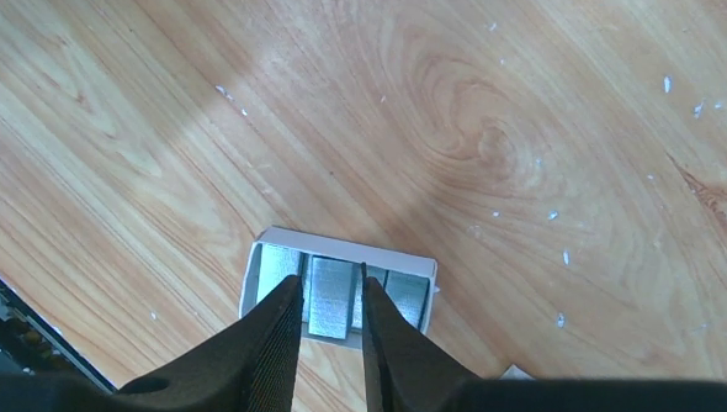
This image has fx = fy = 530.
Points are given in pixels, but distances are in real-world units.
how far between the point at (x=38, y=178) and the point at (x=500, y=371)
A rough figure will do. 17 cm
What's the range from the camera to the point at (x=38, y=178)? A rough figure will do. 18 cm
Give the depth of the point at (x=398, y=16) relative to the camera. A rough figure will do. 15 cm
